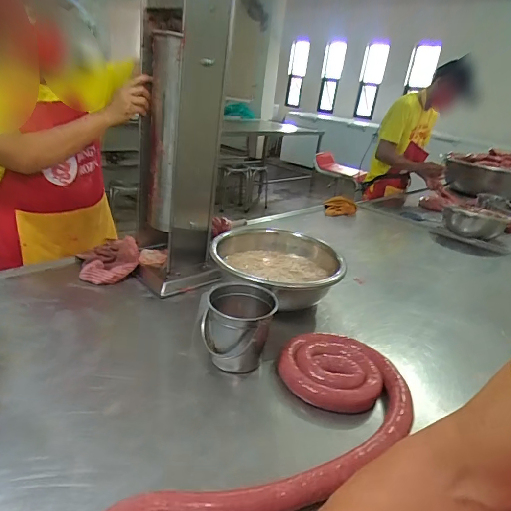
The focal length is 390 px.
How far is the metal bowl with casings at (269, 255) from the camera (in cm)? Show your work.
Endpoints: (221, 233), (326, 294)
True span ≈ 31.5 cm
Apparent span = sqrt((326 - 221)^2 + (294 - 233)^2) = 121 px
Depth = focal length * true span / apparent span = 390 * 31.5 / 121 = 101.5 cm
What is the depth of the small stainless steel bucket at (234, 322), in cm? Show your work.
Endpoints: (239, 282), (239, 374)
True span ≈ 18.2 cm
Apparent span = 374 - 282 = 92 px
Depth = focal length * true span / apparent span = 390 * 18.2 / 92 = 77.2 cm
